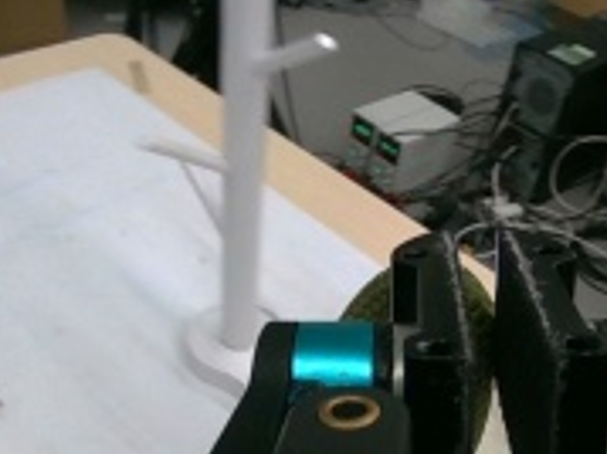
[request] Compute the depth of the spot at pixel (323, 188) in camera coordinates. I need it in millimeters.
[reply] It's 608 millimeters away.
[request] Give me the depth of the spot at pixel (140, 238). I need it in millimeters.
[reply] It's roughly 524 millimeters from the lens.
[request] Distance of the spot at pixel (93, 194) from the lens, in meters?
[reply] It's roughly 0.560 meters from the lens.
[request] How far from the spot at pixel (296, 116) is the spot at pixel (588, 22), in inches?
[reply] Looks like 30.7 inches.
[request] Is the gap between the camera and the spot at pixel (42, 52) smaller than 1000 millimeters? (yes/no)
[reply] Yes.
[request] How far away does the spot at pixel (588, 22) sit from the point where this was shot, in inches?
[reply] Roughly 69.5 inches from the viewpoint.
